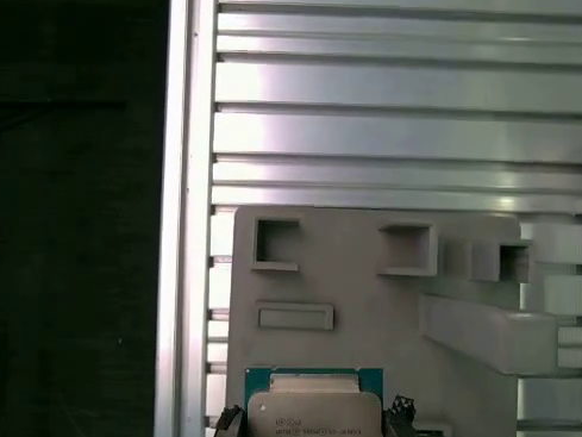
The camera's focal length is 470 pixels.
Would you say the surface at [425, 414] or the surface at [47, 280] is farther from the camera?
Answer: The surface at [47, 280].
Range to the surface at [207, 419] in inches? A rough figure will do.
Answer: Approximately 14 inches.
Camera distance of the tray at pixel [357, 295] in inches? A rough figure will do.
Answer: Approximately 14 inches.
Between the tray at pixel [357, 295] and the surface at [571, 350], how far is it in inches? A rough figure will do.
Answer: Approximately 7 inches.
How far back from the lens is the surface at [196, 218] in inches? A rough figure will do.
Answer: Approximately 14 inches.
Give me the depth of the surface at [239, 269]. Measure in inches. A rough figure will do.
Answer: Approximately 14 inches.
